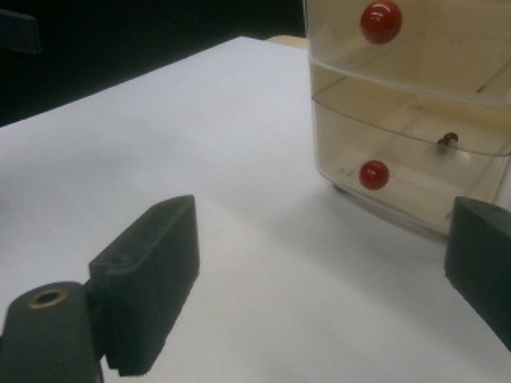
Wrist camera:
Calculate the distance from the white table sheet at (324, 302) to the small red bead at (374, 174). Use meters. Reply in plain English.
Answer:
Going straight from the white table sheet at (324, 302) to the small red bead at (374, 174) covers 0.080 meters.
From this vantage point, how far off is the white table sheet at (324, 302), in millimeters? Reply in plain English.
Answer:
From the viewpoint of this photo, the white table sheet at (324, 302) is 204 millimeters away.
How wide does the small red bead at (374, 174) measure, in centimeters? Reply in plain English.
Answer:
The true width of the small red bead at (374, 174) is 1.6 centimeters.
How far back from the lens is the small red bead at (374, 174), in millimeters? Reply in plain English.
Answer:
The estimated depth of the small red bead at (374, 174) from the camera is 196 millimeters.
